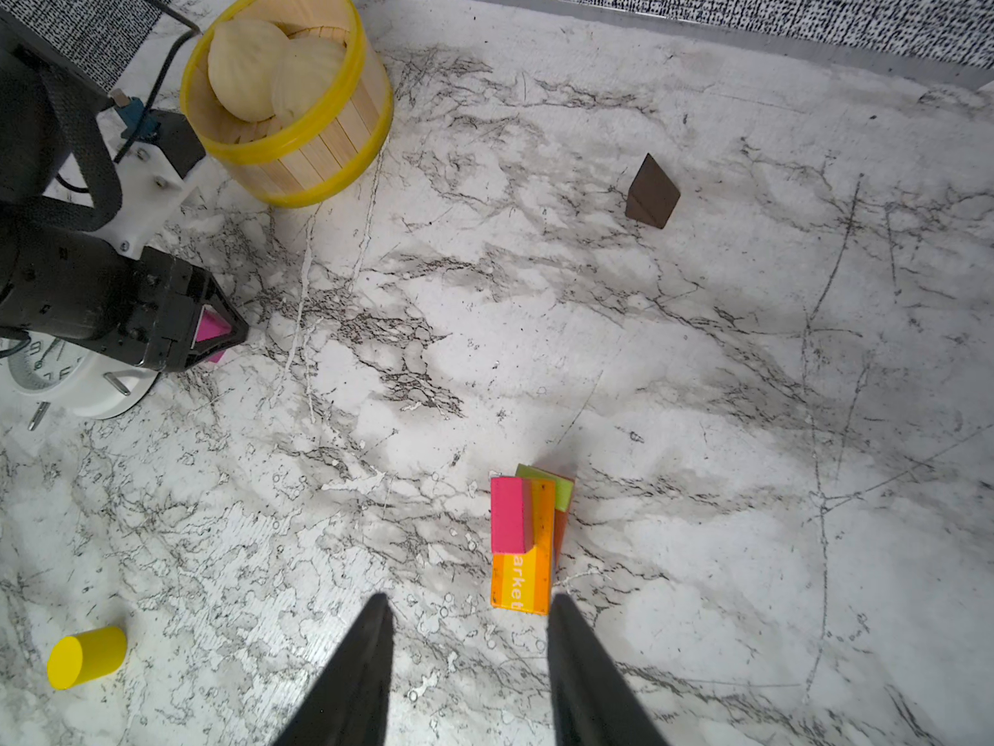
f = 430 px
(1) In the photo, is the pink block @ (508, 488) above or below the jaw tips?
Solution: In the photo, the pink block @ (508, 488) is above the jaw tips.
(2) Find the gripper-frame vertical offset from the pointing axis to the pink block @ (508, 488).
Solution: It's 1.6 inches down in the gripper's frame.
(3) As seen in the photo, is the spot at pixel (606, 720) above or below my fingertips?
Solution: The spot at pixel (606, 720) appears below the fingertips in the photo.
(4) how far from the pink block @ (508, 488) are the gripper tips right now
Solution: Close to 3.8 inches.
